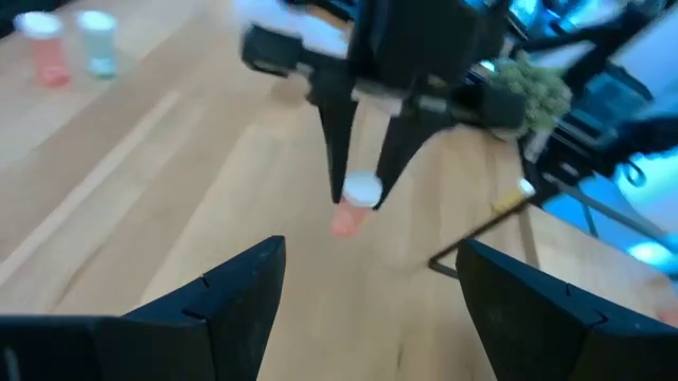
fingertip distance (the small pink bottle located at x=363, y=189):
5.6 in
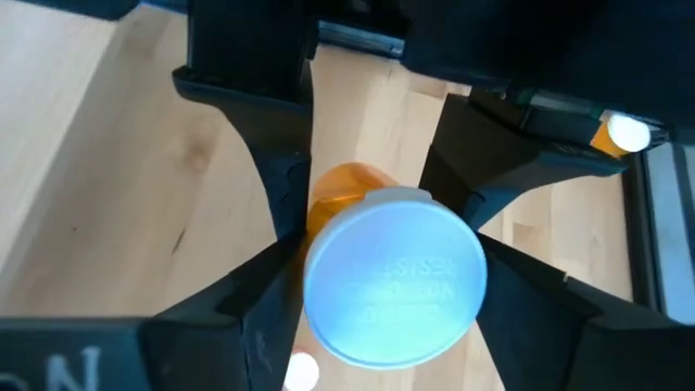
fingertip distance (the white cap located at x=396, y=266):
0.9 in
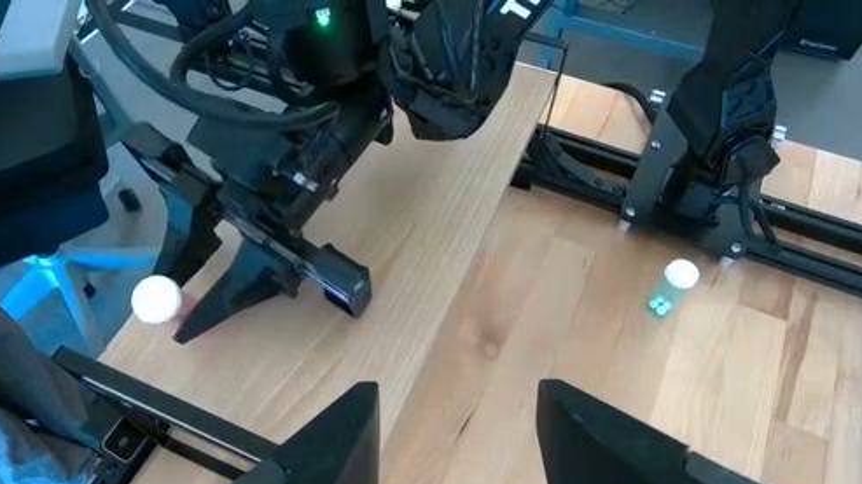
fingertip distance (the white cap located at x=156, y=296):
10.7 in
